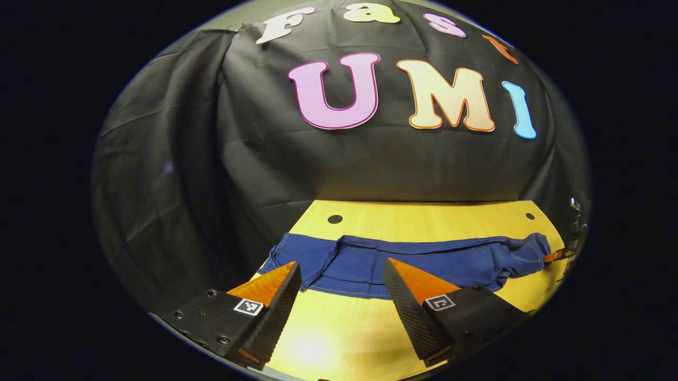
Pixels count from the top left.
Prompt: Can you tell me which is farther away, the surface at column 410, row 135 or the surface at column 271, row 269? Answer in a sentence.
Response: Comparing how far the surface at column 410, row 135 and the surface at column 271, row 269 are from the camera, the farther is the surface at column 410, row 135.

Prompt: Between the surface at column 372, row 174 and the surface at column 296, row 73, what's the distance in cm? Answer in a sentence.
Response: A straight line from the surface at column 372, row 174 to the surface at column 296, row 73 would be 46.3 centimeters long.

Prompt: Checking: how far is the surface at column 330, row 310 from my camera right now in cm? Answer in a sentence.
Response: The distance between the lens and the surface at column 330, row 310 is 26.5 centimeters.

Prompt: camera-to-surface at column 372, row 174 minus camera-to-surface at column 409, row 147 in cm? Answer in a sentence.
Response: The camera's distance to the surface at column 372, row 174 is greater than its distance to the surface at column 409, row 147 by 8.4 centimeters.

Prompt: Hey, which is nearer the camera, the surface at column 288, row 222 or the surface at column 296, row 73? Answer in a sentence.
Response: Between the surface at column 288, row 222 and the surface at column 296, row 73, the one that comes first in depth is the surface at column 296, row 73.

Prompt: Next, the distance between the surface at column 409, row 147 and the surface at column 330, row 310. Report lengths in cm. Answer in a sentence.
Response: The surface at column 409, row 147 and the surface at column 330, row 310 are 51.9 centimeters apart.

